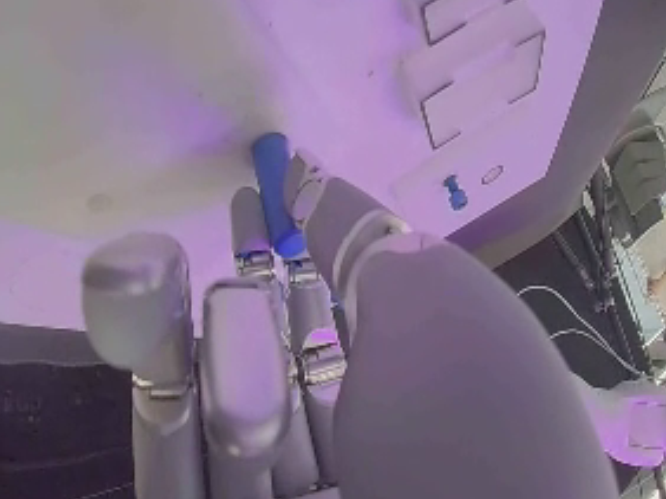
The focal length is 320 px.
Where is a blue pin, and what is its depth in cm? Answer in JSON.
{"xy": [272, 190], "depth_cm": 12.7}
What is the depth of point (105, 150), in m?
0.10
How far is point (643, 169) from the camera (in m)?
1.45
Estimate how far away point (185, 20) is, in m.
0.08
